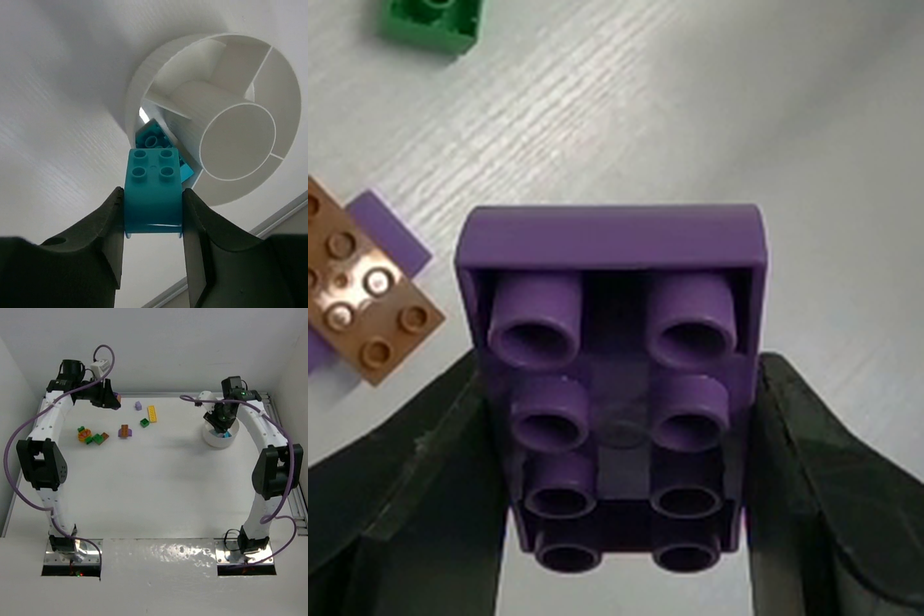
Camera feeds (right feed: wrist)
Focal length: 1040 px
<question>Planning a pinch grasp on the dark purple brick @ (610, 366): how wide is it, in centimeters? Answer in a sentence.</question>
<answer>The span of the dark purple brick @ (610, 366) from edge to edge is 3.1 cm.</answer>
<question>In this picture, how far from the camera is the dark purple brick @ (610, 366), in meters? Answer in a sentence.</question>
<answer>In camera coordinates, the dark purple brick @ (610, 366) has a depth of 0.115 m.</answer>
